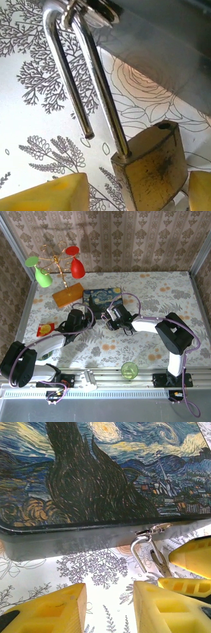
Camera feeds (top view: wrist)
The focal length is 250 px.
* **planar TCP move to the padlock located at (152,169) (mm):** right 5 and up 10
